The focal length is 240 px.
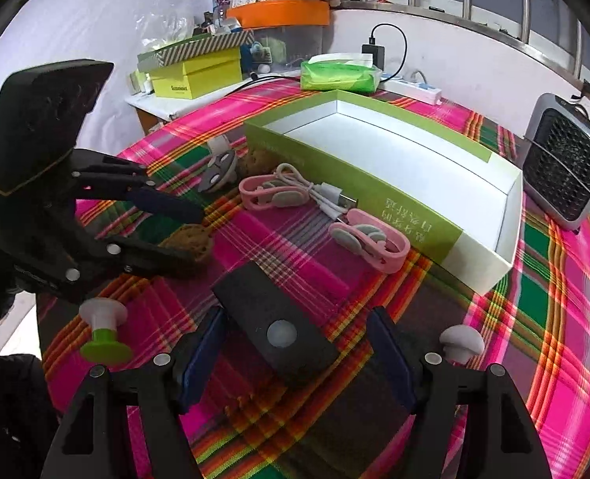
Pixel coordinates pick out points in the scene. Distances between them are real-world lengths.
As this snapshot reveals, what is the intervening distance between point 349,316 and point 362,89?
1.234ft

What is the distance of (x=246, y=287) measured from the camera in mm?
113

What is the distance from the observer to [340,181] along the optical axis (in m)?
0.163

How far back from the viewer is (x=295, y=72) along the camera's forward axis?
53.0 centimetres

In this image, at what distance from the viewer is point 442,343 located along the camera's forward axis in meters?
0.100

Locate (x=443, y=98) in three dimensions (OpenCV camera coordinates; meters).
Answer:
(0.326, -0.313, 0.393)

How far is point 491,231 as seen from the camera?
5.91 inches

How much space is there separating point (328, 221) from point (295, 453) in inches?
5.64

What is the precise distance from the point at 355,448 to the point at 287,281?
9.9 centimetres

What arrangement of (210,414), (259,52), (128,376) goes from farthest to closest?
(259,52), (210,414), (128,376)

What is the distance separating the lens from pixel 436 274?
13.3 centimetres

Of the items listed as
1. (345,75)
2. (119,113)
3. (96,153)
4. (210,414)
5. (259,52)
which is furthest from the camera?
(119,113)

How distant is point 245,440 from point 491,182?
0.958ft

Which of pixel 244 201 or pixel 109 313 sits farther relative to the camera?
pixel 244 201

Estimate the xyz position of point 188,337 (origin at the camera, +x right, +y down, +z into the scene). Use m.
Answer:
(-0.043, 0.039, 0.085)

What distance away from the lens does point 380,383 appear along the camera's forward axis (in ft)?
0.321

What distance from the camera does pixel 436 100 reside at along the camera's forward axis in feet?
1.132

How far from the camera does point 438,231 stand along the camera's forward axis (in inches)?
4.83

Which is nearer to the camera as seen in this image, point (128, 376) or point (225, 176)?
point (128, 376)

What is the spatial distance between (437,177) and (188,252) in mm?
215

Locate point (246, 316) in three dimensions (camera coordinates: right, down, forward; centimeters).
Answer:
(-2.2, 3.5, 10.4)

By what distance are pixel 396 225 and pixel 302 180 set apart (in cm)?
7.1

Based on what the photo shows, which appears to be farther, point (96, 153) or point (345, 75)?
point (345, 75)
